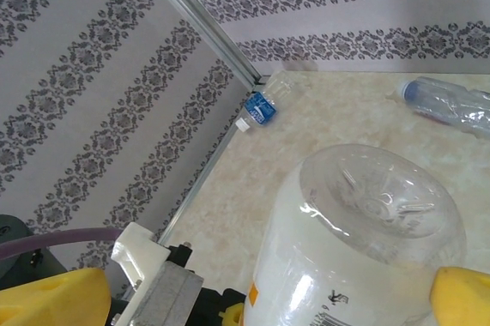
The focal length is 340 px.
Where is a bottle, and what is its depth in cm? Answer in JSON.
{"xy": [484, 114], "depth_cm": 49.5}
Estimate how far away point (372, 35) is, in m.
0.598
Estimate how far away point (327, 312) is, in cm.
9.7
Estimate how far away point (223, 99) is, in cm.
91.6
